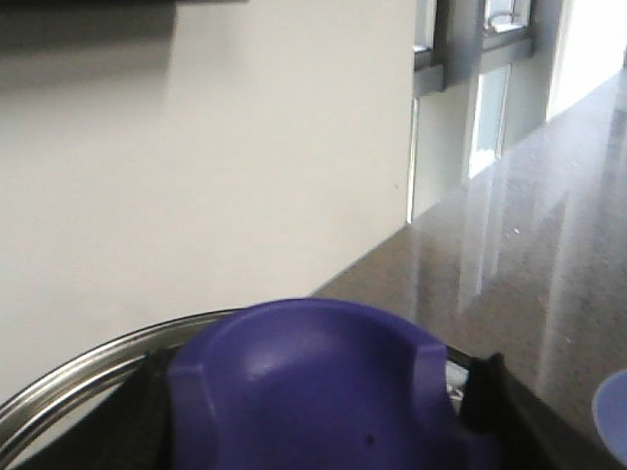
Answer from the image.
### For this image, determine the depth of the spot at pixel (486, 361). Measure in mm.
111

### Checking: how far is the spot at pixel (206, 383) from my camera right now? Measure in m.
0.103

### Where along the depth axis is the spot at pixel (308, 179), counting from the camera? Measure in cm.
57.6

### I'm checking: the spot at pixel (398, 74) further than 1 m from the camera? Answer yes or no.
No.

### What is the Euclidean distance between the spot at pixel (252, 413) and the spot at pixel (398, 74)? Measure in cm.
61.5

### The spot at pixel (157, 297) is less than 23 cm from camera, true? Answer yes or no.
No.

